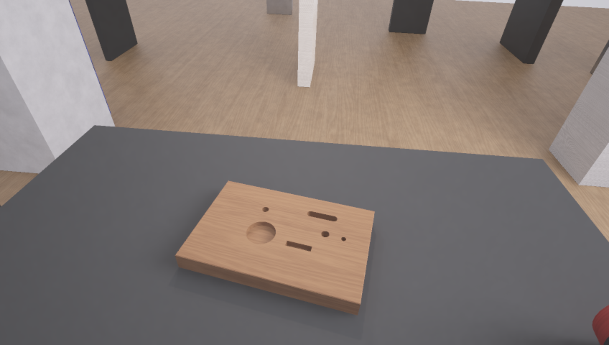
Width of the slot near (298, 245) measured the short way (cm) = 0.5
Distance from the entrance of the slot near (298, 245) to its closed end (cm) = 0.5
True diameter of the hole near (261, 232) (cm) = 2.5
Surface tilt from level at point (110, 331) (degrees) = 0
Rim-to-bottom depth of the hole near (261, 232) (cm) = 0.5
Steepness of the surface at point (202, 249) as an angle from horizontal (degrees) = 0
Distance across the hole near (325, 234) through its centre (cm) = 0.7
